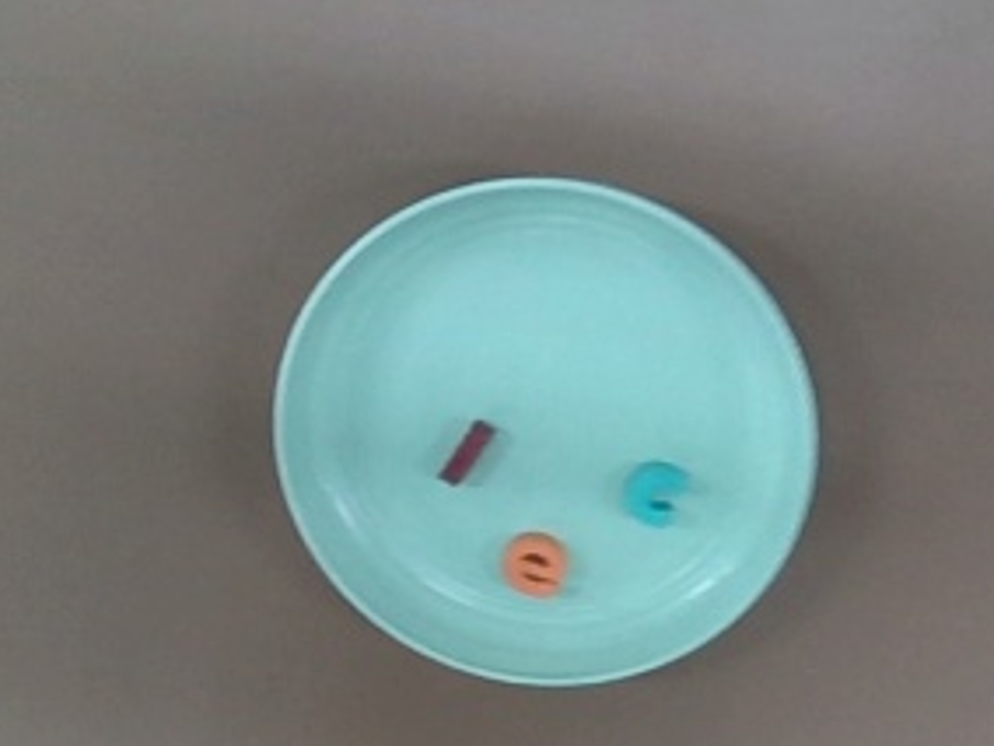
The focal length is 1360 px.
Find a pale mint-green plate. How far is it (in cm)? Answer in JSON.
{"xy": [561, 309], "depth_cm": 49.7}
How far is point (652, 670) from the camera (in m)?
0.560
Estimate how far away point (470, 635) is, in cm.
53.7
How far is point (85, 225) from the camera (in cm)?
49.8
